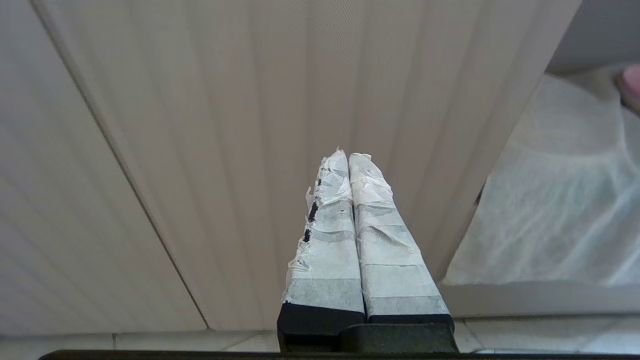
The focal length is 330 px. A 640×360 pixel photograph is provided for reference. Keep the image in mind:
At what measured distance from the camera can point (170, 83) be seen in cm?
26.4

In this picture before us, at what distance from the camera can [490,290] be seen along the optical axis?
2.002 ft

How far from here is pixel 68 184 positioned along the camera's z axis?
0.333 meters

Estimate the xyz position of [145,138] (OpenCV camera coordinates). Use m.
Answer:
(-0.165, -0.044, 0.300)

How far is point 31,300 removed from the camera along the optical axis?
0.521 m

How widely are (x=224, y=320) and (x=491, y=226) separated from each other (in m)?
0.490

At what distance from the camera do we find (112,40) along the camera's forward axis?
237 millimetres

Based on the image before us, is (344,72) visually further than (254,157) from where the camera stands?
No

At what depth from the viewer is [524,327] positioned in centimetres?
72.4

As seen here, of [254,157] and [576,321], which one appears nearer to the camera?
[254,157]

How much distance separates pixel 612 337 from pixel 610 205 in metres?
0.492

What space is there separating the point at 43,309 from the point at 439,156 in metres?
0.683

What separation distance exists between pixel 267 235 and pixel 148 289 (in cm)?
24.8

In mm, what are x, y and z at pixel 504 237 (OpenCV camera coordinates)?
(270, 77, 478)

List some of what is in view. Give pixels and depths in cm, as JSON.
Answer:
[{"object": "ribbed cabinet door", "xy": [225, 150], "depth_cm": 31.9}]

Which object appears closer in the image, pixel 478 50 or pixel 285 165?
pixel 478 50

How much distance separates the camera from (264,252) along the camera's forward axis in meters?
0.445

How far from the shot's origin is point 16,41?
0.232 metres
